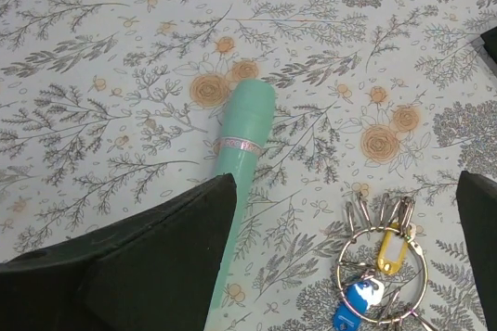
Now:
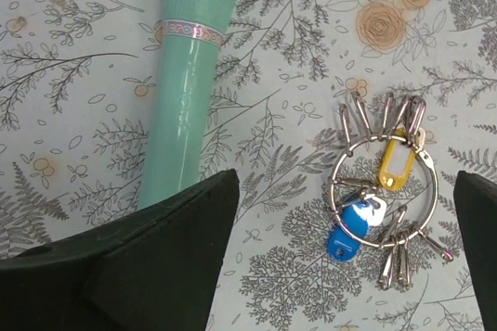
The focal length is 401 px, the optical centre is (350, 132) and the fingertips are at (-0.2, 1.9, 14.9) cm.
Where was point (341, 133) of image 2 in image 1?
[347, 225]
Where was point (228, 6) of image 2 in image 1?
[267, 129]
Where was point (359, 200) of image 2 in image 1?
[361, 280]
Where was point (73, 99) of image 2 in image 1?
[150, 193]
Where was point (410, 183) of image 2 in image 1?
[404, 268]
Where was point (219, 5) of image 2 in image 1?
[261, 127]
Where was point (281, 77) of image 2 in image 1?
[302, 180]
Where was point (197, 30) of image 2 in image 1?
[244, 144]
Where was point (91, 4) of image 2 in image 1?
[172, 127]
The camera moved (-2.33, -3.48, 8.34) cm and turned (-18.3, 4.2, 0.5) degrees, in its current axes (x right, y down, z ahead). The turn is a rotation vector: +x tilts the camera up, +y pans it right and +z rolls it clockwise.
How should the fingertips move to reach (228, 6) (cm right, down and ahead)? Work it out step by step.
Match in image 1: (267, 129)
Lens distortion: small
Corrected for the turn = (267, 129) rotated by (18.3, -4.2, -0.5) degrees = (229, -4)
Disparity in y = -4 - 6 = -10 px
Pixels from centre = -4 - 132 = -136 px
Depth = (focal length × move down - pixels from centre × move ahead) / disparity = (401 × (-3.48) - (-136) × 8.34) / (-10) = (-1395.48 - (-1134.24)) / (-10) = -261.24 / (-10) = 26.1 cm
Right of the camera = (x - centre x) × depth / focal length = (228 - 350) × 26.1 / 401 = -7.9 cm
Down from the camera = (y - centre y) × depth / focal length = (6 - 132) × 26.1 / 401 = -8.2 cm
Offset = (right, down, depth) - fingertips = (-7.9, -8.2, 26.1) - (-0.2, 1.9, 14.9) = (-7.7, -10.1, 11.2) cm
Between the fingers? no
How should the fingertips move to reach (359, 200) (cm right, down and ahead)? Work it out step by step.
Match in image 1: (361, 280)
Lens distortion: small
Corrected for the turn = (361, 280) rotated by (18.3, -4.2, -0.5) degrees = (332, 146)
Disparity in y = 146 - 200 = -54 px
Pixels from centre = 146 - 132 = 14 px
Depth = (focal length × move down - pixels from centre × move ahead) / disparity = (401 × (-3.48) - 14 × 8.34) / (-54) = (-1395.48 - 116.76) / (-54) = -1512.24 / (-54) = 28.0 cm
Right of the camera = (x - centre x) × depth / focal length = (359 - 350) × 28.0 / 401 = 0.6 cm
Down from the camera = (y - centre y) × depth / focal length = (200 - 132) × 28.0 / 401 = 4.7 cm
Offset = (right, down, depth) - fingertips = (0.6, 4.7, 28.0) - (-0.2, 1.9, 14.9) = (0.8, 2.8, 13.1) cm
Between the fingers? no
